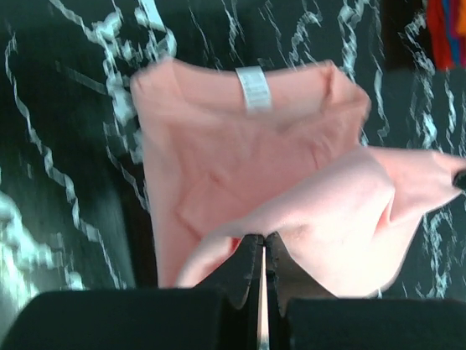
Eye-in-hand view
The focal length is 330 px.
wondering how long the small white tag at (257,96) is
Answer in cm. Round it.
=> ~4 centimetres.
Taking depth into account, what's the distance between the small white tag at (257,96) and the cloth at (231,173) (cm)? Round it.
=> ~7 centimetres.
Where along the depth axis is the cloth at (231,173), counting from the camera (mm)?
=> ~272 millimetres.
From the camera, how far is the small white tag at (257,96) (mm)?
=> ~276 millimetres.
